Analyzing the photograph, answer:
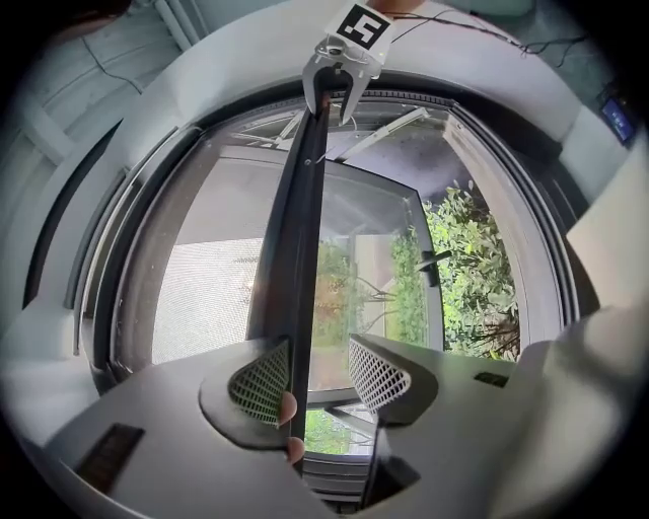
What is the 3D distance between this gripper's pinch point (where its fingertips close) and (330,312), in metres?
0.25

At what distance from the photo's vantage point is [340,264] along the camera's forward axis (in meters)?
0.41

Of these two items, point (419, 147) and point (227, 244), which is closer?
point (227, 244)

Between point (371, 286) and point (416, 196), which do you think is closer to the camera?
point (371, 286)

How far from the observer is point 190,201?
1.103ft

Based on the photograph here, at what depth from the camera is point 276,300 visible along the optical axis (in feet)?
0.37

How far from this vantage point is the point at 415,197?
1.792 feet

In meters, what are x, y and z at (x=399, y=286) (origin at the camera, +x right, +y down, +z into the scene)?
(0.233, 0.085, 0.442)

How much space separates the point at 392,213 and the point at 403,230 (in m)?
0.08

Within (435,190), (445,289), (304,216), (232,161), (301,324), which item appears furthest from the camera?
(435,190)

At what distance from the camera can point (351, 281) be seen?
0.40 m

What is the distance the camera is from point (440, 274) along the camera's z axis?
0.55 meters

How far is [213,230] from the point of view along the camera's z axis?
34.4cm

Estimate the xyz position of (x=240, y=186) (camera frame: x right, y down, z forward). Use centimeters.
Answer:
(-25.2, -22.3, 41.3)

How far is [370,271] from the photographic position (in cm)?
42.7

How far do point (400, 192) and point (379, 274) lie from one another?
0.37 meters

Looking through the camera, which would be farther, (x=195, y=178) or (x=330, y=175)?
(x=330, y=175)

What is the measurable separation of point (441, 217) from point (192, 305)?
0.89 meters

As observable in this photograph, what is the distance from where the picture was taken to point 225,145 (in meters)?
0.39

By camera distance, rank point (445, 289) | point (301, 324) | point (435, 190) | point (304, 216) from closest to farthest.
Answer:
point (301, 324) → point (304, 216) → point (445, 289) → point (435, 190)

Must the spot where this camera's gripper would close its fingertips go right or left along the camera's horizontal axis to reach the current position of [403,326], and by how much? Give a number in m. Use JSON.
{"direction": "right", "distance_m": 0.227}

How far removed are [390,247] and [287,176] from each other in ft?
1.41

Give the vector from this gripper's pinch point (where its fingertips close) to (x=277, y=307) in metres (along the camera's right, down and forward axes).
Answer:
(-0.043, -0.016, 0.003)

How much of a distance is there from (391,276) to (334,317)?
225 millimetres

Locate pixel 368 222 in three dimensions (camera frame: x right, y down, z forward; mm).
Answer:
(149, -120, 487)

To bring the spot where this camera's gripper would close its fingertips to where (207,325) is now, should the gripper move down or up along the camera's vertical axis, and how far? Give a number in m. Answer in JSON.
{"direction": "down", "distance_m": 0.091}

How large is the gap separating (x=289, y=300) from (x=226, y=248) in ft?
1.02
